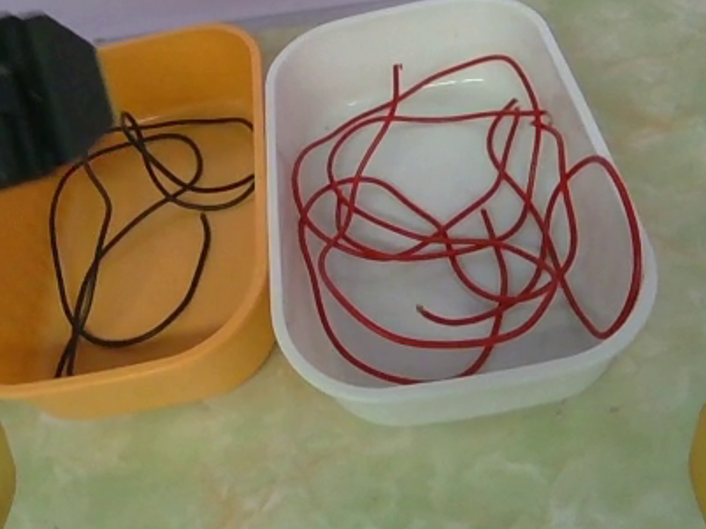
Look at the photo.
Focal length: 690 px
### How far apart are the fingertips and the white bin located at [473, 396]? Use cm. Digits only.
19.3

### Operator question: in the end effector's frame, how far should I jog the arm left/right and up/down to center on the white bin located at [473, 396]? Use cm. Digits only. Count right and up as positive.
(5.2, -12.1)

